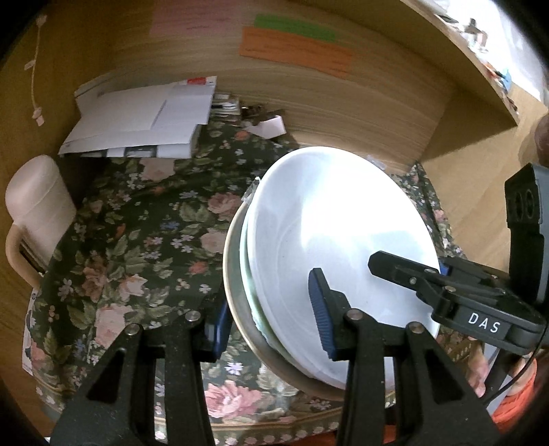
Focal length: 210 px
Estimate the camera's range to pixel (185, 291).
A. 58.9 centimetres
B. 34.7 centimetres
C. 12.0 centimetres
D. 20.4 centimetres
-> D. 20.4 centimetres
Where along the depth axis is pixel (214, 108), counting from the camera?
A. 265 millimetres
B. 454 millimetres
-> A. 265 millimetres
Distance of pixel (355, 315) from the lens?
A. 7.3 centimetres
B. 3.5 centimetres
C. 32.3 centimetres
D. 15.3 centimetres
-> A. 7.3 centimetres
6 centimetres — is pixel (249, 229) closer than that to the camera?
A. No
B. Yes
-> A. No
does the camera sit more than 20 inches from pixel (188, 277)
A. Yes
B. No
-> B. No
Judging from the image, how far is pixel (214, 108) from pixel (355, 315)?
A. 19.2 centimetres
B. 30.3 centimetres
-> B. 30.3 centimetres
